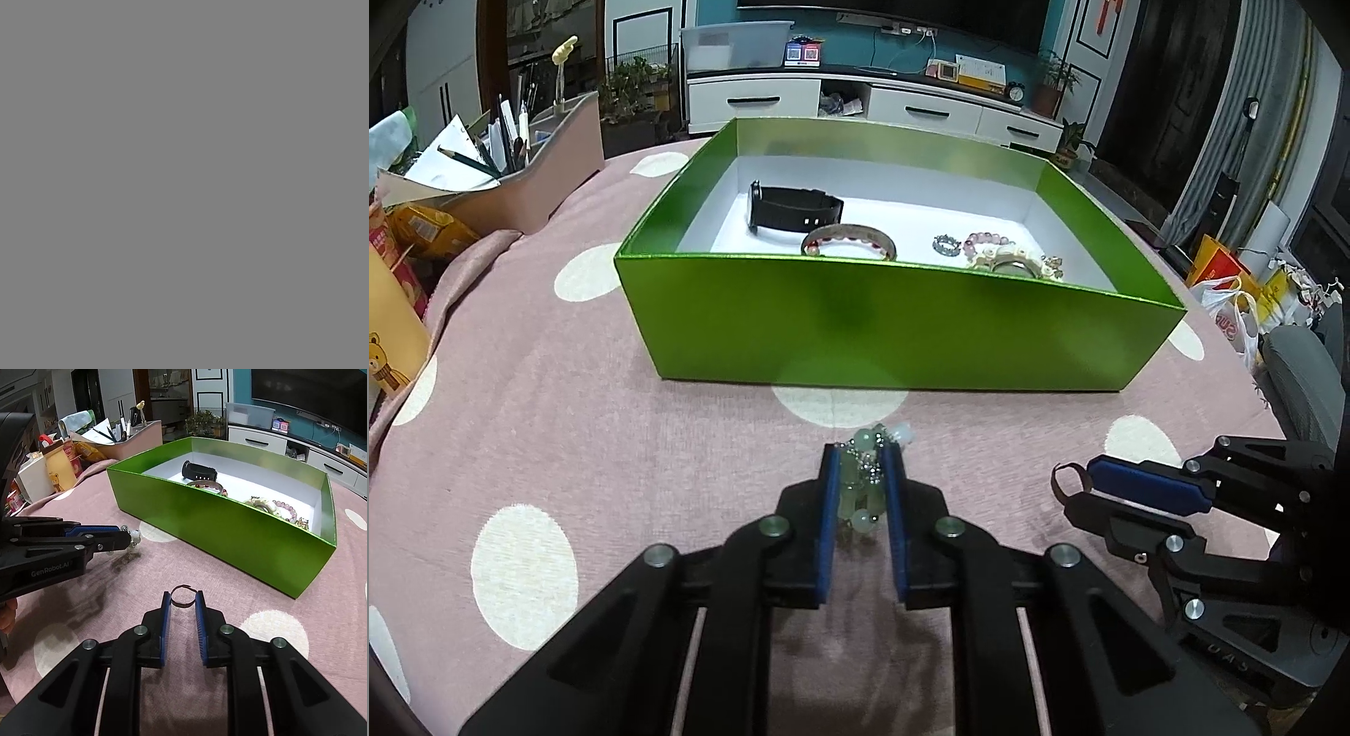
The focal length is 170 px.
Measured from the camera, the farther of the spot at (139, 628) and the box seen at (243, 544) is the box seen at (243, 544).
The distance between the lens and the spot at (111, 514) is twenty-six centimetres.
The spot at (118, 553) sits twenty centimetres from the camera.
The distance between the lens and the spot at (260, 434) is one hundred twenty-seven centimetres.
The scene depth at the spot at (185, 622) is fourteen centimetres.
The Euclidean distance from the spot at (115, 496) to the box seen at (243, 544) measures twenty centimetres.
The segment joining the spot at (139, 628) and the spot at (260, 434) has a length of one hundred eighty-four centimetres.
